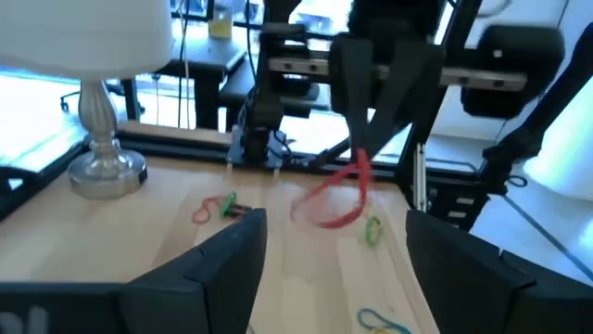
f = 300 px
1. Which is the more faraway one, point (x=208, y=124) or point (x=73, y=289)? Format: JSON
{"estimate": "point (x=208, y=124)"}
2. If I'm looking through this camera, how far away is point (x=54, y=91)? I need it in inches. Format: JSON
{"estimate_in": 115.8}
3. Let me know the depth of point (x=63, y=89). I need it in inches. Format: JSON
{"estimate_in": 118.0}
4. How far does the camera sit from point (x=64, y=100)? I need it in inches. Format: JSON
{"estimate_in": 111.0}
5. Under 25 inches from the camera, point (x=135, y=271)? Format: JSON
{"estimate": true}
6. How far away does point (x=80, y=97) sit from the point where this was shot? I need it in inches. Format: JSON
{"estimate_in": 19.3}
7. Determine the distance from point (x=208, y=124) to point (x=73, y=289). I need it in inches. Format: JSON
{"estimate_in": 40.7}
